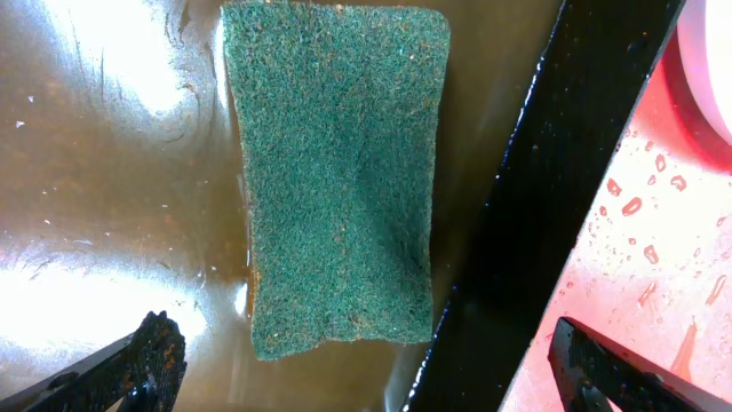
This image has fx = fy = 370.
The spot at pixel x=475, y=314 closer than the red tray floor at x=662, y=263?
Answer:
Yep.
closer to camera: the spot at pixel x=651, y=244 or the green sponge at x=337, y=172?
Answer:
The green sponge at x=337, y=172.
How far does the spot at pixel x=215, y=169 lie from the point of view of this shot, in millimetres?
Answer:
114 millimetres.
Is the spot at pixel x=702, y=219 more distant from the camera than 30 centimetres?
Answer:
Nope.
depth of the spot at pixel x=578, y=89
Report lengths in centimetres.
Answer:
10.5 centimetres.
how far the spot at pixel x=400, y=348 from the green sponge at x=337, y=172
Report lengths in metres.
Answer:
0.073 metres.
